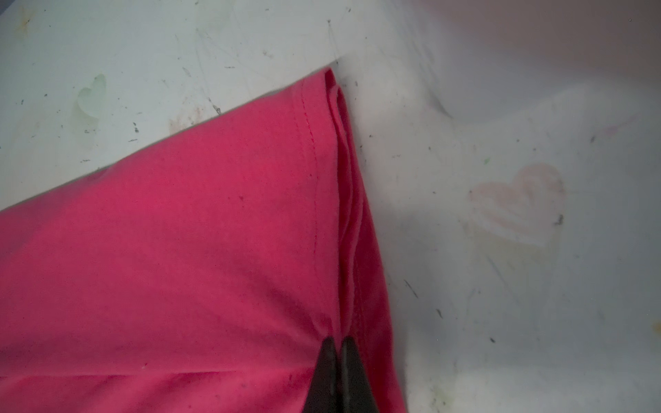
estimated 3D distance, the spot at pixel (376, 269) to the layered hem at (343, 214): 1.1 in.
the layered hem at (343, 214) camera distance: 4.4 in.
the spot at pixel (419, 360) distance to camera: 4.2 in.
distance the spot at pixel (419, 360) to the spot at pixel (273, 337): 2.8 in.
